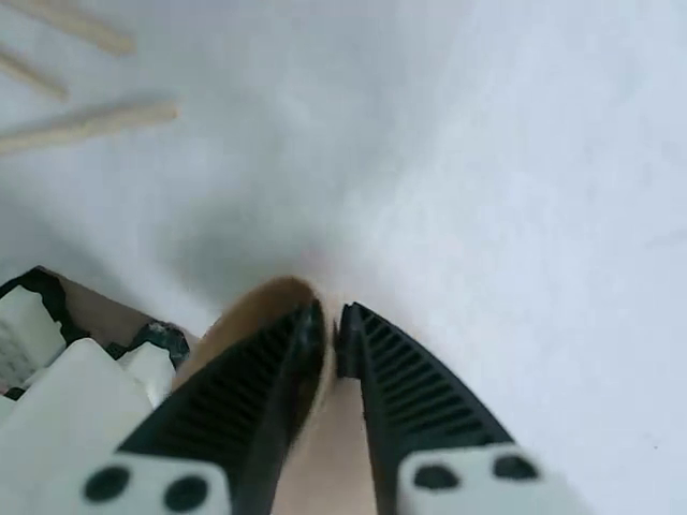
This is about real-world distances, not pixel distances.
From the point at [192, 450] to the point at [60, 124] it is 122 millimetres.
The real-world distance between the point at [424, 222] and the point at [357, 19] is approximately 59 millimetres.
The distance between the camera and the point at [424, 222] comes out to 147 millimetres.
